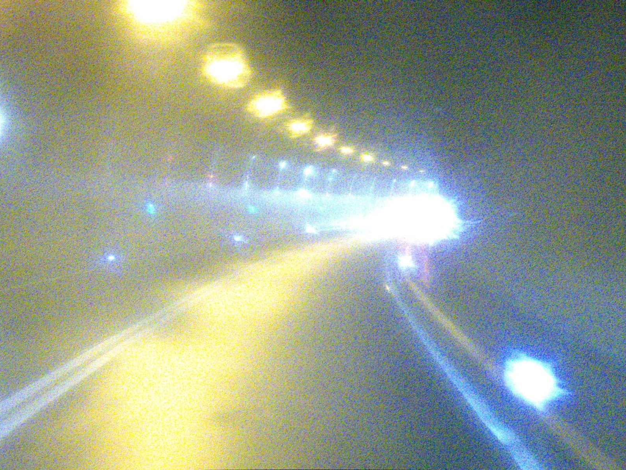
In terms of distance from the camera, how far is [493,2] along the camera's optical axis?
19.8 m

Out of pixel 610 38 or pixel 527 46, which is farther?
pixel 527 46

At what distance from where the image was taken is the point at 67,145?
34865 mm

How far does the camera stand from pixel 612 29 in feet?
43.7

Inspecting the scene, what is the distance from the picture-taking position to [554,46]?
16.6 meters

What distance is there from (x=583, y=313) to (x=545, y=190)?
4.48m

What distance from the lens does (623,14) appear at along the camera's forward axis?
1276cm

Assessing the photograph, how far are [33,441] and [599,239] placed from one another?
7.63 meters

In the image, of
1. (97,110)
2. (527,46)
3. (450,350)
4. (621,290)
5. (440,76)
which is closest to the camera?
(621,290)

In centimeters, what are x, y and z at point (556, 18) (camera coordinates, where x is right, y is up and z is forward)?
(290, 257, 1601)

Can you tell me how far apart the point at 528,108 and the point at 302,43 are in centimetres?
929

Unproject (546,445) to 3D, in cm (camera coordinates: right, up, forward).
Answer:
(153, -137, 880)

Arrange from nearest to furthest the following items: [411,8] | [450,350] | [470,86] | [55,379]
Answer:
[55,379] < [450,350] < [411,8] < [470,86]

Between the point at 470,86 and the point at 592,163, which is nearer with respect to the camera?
the point at 592,163

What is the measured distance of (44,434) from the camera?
9.02m

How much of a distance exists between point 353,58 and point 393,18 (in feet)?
22.2

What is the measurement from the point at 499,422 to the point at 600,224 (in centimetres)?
469

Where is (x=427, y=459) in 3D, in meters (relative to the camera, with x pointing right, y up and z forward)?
(0.71, -1.39, 8.38)

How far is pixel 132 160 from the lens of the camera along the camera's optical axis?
43.5 metres

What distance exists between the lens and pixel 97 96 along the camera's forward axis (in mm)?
36264

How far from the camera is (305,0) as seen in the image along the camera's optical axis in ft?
75.7

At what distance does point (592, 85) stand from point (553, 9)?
1764 mm

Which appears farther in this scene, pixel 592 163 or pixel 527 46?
pixel 527 46
